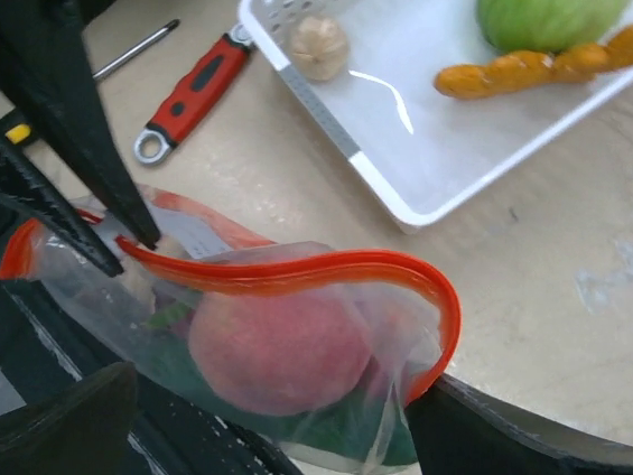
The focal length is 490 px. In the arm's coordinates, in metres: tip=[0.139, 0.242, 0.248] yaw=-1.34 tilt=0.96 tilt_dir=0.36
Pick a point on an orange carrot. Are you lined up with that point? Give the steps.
Orange carrot: at (541, 64)
Going straight down, the gripper lands at: (320, 361)
Offset right in the picture ≈ 0.161 m
Offset up in the picture ≈ 0.199 m
Picture right, in the arm's axes = (cos(yaw), sin(yaw)) = (cos(-1.34), sin(-1.34)) = (0.229, -0.973)
Picture up, in the arm's axes = (-sin(yaw), cos(yaw)) = (0.973, 0.229)
Move = offset right × picture right + offset up × picture up = 0.161 × (0.229, -0.973) + 0.199 × (0.973, 0.229) = (0.230, -0.111) m
New position = tip + move = (0.139, 0.242) + (0.230, -0.111) = (0.369, 0.131) m
Length of the move = √(0.230² + (-0.111)²) = 0.255 m
Lined up (within 0.02 m)? 0.255 ≥ 0.02, so no
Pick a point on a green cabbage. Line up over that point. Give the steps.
Green cabbage: at (552, 6)
Going straight down, the gripper lands at: (320, 361)
Offset right in the picture ≈ 0.164 m
Offset up in the picture ≈ 0.229 m
Picture right, in the arm's axes = (cos(yaw), sin(yaw)) = (cos(-1.34), sin(-1.34)) = (0.229, -0.973)
Picture up, in the arm's axes = (-sin(yaw), cos(yaw)) = (0.973, 0.229)
Move = offset right × picture right + offset up × picture up = 0.164 × (0.229, -0.973) + 0.229 × (0.973, 0.229) = (0.260, -0.107) m
New position = tip + move = (0.139, 0.242) + (0.260, -0.107) = (0.399, 0.135) m
Length of the move = √(0.260² + (-0.107)²) = 0.281 m
Lined up before moving (within 0.02 m)? 0.281 ≥ 0.02, so no
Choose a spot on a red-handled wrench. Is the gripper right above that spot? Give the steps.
Red-handled wrench: at (194, 92)
Going straight down, the gripper lands at: (320, 361)
Offset right in the picture ≈ -0.101 m
Offset up in the picture ≈ 0.224 m
Picture right, in the arm's axes = (cos(yaw), sin(yaw)) = (cos(-1.34), sin(-1.34)) = (0.229, -0.973)
Picture up, in the arm's axes = (-sin(yaw), cos(yaw)) = (0.973, 0.229)
Move = offset right × picture right + offset up × picture up = -0.101 × (0.229, -0.973) + 0.224 × (0.973, 0.229) = (0.195, 0.150) m
New position = tip + move = (0.139, 0.242) + (0.195, 0.150) = (0.334, 0.392) m
Length of the move = √(0.195² + 0.150²) = 0.246 m
Lined up (within 0.02 m)? 0.246 ≥ 0.02, so no
